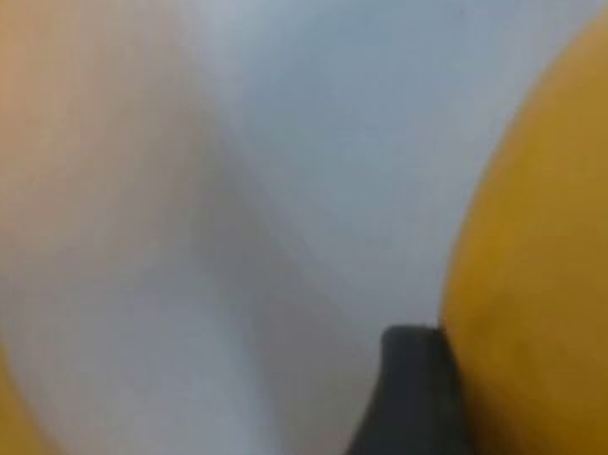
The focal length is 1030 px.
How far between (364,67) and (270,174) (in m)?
0.021

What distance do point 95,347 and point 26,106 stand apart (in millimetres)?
36

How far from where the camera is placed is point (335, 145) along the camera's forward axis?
14.9 cm

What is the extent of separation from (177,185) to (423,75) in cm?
3.9

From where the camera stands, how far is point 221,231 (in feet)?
0.495

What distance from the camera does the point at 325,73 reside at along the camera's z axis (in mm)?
149

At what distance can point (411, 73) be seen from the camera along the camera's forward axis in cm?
14.8

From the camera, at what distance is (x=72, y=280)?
0.496 feet

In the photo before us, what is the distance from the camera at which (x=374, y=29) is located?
0.485 ft

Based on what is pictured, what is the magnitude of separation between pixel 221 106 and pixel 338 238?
2.6 centimetres

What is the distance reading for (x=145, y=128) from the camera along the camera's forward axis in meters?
0.150

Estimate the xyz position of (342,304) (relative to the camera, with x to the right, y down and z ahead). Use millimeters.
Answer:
(6, 11, 152)

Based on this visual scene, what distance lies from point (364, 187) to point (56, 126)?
4.5 centimetres

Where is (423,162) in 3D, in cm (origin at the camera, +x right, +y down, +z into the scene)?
(1.7, -1.0, 14.9)

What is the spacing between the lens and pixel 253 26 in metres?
0.148

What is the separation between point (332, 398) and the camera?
153 mm

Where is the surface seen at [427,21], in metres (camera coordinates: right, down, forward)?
(0.018, -0.030, 0.148)

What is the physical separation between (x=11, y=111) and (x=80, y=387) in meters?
0.041
